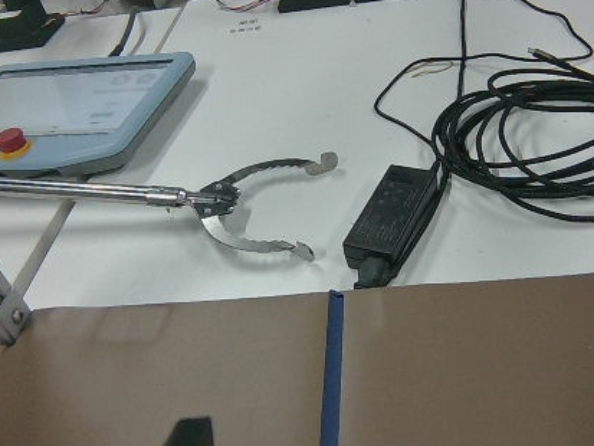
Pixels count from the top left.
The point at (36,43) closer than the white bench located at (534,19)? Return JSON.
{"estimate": false}

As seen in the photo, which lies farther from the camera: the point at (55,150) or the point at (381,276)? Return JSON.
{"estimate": "point at (55,150)"}

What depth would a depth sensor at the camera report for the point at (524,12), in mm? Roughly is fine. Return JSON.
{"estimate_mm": 815}

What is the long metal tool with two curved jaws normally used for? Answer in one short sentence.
It is normally used for grabbing and picking up things that are out of easy reach.

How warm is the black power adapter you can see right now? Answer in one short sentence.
I can't tell its temperature from a photo.

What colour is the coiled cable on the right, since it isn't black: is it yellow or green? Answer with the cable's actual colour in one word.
Black

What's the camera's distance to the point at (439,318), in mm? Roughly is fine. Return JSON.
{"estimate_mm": 403}

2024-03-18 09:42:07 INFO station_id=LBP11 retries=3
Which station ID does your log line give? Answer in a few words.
Station ID LBP11

